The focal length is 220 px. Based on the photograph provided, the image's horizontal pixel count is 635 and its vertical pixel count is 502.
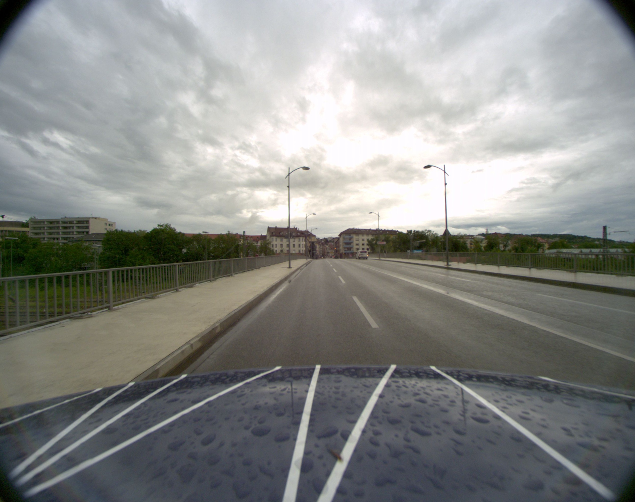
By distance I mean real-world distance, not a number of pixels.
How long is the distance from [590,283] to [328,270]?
14069 mm

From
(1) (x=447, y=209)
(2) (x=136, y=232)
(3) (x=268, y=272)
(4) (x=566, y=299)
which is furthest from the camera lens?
(2) (x=136, y=232)

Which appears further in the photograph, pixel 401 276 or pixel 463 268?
pixel 463 268

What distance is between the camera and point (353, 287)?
9783 millimetres

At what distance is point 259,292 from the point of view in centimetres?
851

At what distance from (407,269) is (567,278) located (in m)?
8.68

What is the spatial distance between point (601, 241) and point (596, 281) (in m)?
60.2

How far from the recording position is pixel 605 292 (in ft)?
25.7

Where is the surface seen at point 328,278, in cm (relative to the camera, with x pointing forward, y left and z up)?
(1363, -57, -150)

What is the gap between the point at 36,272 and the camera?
6860cm

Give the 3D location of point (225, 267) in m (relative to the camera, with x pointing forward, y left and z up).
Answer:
(11.84, 4.95, -0.74)

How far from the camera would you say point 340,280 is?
12.3 meters

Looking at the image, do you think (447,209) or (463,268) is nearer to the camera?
(463,268)

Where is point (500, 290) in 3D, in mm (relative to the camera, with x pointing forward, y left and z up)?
(8658, -7055, -1432)

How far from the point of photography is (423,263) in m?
23.7

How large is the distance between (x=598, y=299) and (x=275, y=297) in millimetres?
10497

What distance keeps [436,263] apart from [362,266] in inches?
294

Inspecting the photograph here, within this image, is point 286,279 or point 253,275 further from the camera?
point 253,275

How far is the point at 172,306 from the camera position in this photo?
6.31 meters

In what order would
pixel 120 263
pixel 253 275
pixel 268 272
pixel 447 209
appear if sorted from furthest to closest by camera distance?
pixel 120 263
pixel 447 209
pixel 268 272
pixel 253 275

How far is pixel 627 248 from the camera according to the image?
3145 inches

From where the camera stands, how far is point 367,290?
922 centimetres

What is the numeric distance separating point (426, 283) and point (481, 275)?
6.32 metres
